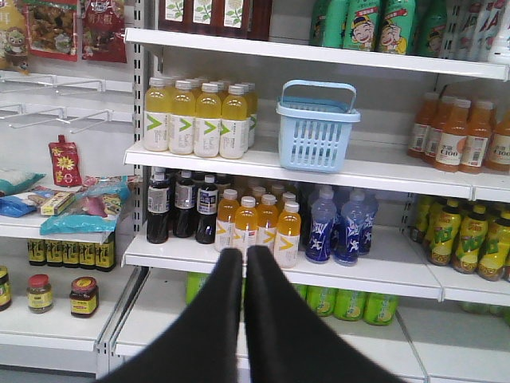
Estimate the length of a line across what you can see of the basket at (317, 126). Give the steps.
Real span ≈ 17.0 cm
Edge pixels: (280, 124), (351, 129)
Apparent span = √((351 - 280)² + (129 - 124)²) = 71 px
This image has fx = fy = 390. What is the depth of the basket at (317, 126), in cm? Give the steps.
Distance = focal length × real span / apparent span = 390 × 17.0 / 71 = 93.4 cm
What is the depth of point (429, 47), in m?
1.15
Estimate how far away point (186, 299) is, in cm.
111.9
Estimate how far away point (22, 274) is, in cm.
136.0
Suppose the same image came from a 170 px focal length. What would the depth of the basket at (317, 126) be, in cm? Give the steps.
Distance = focal length × real span / apparent span = 170 × 17.0 / 71 = 40.7 cm
